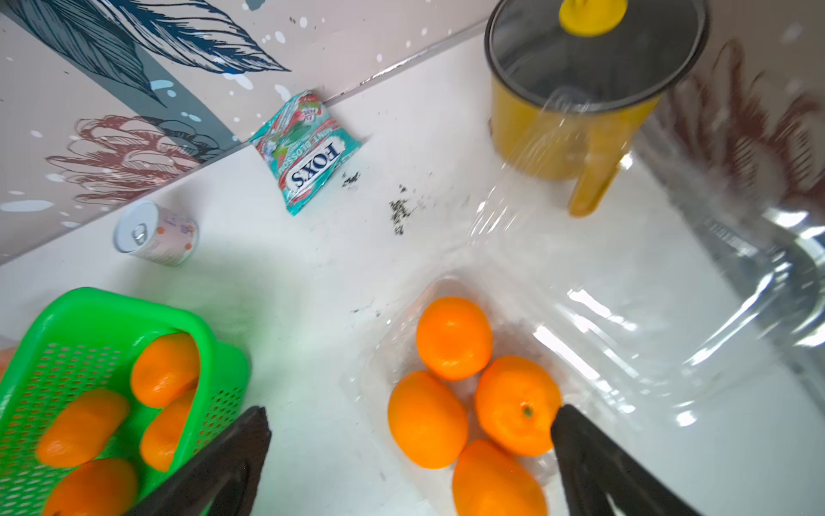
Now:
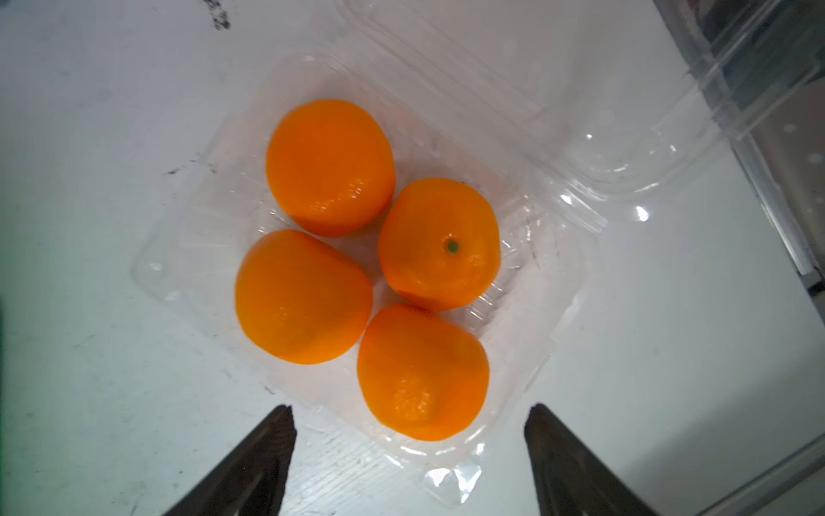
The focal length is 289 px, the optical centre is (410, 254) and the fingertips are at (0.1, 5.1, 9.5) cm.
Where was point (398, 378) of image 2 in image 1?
[481, 498]
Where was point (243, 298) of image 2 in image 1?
[393, 412]
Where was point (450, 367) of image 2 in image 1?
[519, 501]
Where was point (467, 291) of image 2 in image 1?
[535, 447]
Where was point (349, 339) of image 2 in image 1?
[452, 457]
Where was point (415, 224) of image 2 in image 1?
[503, 389]
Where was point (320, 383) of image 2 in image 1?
[431, 484]
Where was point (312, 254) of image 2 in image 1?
[437, 394]
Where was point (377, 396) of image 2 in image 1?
[464, 506]
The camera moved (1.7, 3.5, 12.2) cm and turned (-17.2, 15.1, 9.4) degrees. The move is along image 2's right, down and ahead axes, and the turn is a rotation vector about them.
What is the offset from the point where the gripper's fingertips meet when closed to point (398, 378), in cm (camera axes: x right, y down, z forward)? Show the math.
Match in image 1: (481, 498)
Lens distortion: small, but non-square pixels can throw off triangulation
Depth by eye ≈ 14.0 cm
Right of the camera ≈ -0.5 cm
Down from the camera ≈ 5.6 cm
From the fingertips = (right, down, depth) − fingertips = (-0.5, 5.6, 14.0) − (0.1, 5.1, 9.5) = (-0.6, 0.5, 4.5) cm
Would the fingertips close on that exact spot? no
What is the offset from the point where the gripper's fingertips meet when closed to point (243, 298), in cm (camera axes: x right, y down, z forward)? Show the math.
Match in image 1: (393, 412)
Lens distortion: small
Without the rotation = (393, 412) rotated by (17.2, -15.1, -9.4) degrees = (338, 323)
Disparity in x = 338 − 243 = 95 px
Pixels from centre = 338 − 410 = -72 px
Depth = (focal length × move right − pixels from centre × move ahead) ÷ disparity = (289 × 1.7 − (-72) × 12.2) ÷ 95 = (491.3 − (-878.4)) ÷ 95 = 1369.7 ÷ 95 = 14.4 cm
Right of the camera ≈ -8.3 cm
Down from the camera ≈ 2.0 cm
From the fingertips = (right, down, depth) − fingertips = (-8.3, 2.0, 14.4) − (0.1, 5.1, 9.5) = (-8.4, -3.1, 4.9) cm
Would the fingertips close on that exact spot? no
